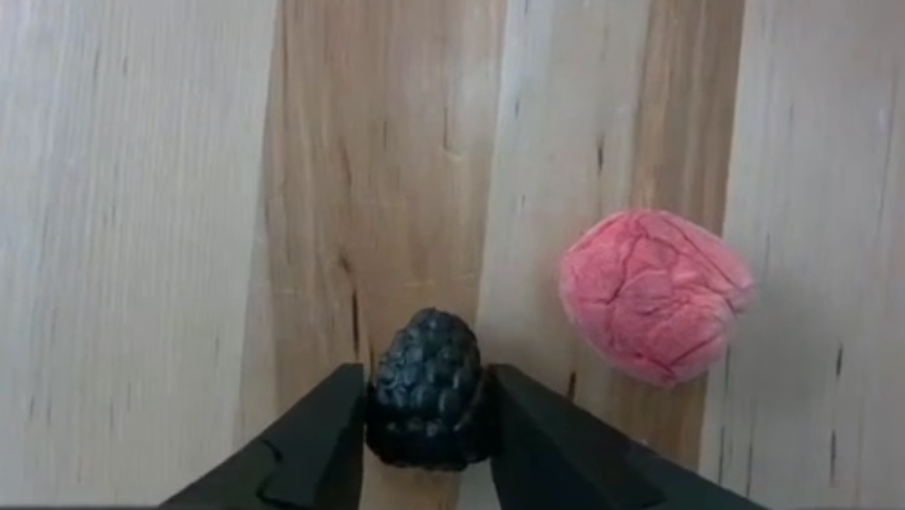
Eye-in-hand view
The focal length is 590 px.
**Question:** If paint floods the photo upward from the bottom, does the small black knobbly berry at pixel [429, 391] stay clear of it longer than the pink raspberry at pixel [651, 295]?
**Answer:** No.

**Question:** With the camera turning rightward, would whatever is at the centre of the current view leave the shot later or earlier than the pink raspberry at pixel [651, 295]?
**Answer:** Earlier.

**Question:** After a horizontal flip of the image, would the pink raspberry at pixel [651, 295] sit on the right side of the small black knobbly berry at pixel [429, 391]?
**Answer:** No.

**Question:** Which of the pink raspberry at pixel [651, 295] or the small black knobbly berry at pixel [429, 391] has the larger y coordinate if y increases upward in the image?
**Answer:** The pink raspberry.

